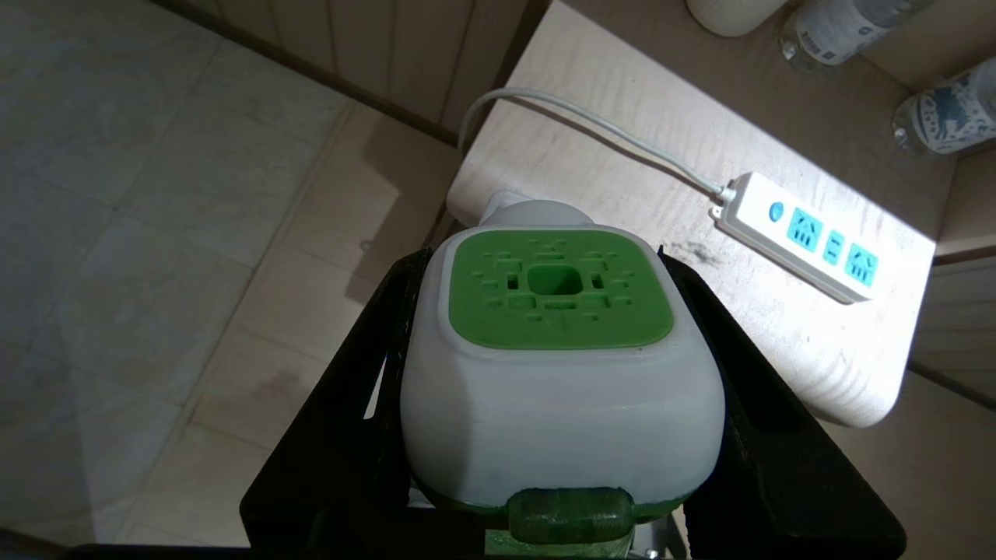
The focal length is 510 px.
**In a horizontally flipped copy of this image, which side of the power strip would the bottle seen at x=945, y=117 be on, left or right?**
Left

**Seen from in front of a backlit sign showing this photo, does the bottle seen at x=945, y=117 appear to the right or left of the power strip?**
Right

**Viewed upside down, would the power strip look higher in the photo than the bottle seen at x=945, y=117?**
Yes

